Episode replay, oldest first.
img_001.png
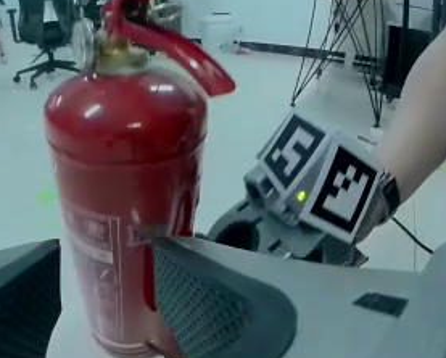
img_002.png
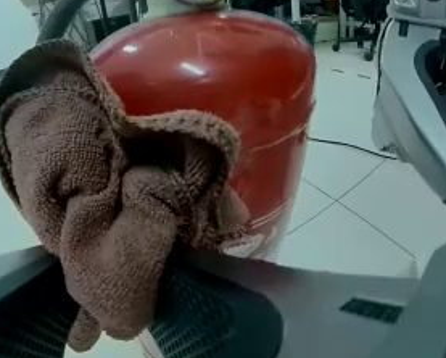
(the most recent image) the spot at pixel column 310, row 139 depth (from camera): 82.9 cm
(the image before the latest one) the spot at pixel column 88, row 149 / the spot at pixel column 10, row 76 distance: 251.7 cm
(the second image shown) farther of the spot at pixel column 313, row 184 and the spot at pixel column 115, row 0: the spot at pixel column 115, row 0
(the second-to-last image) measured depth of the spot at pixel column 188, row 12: 337.3 cm
